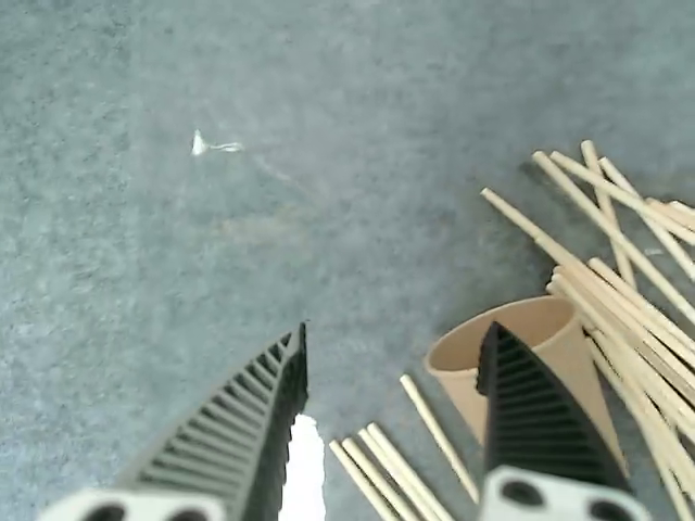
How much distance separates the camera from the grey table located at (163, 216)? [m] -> 0.286
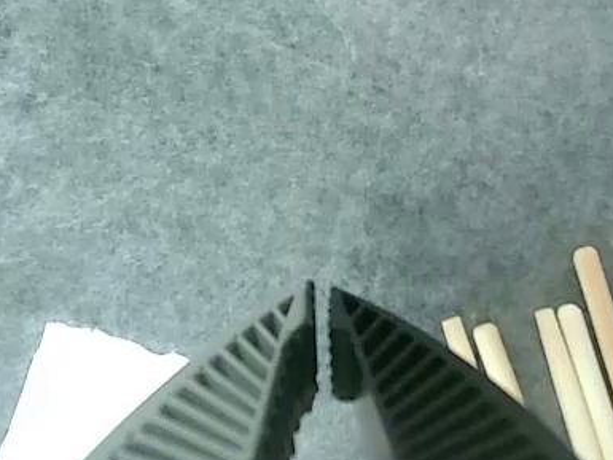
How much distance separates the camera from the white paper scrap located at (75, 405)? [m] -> 0.179
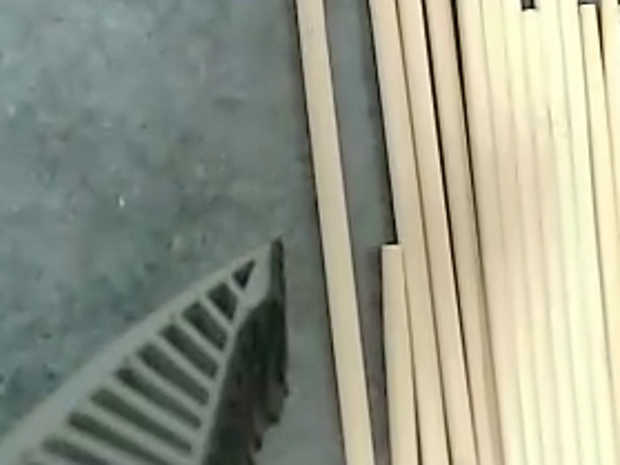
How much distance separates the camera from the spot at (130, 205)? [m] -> 0.192
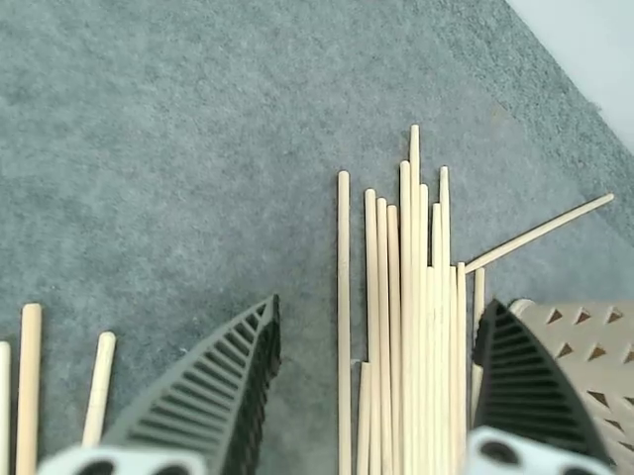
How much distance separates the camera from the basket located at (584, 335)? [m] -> 0.234
